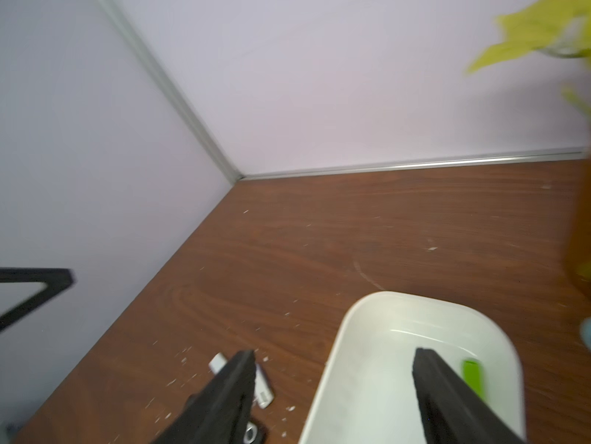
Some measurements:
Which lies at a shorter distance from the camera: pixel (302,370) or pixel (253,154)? pixel (302,370)
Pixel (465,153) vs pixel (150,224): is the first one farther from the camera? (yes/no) no
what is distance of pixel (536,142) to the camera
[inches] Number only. 14.7
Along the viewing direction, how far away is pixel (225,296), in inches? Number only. 20.9
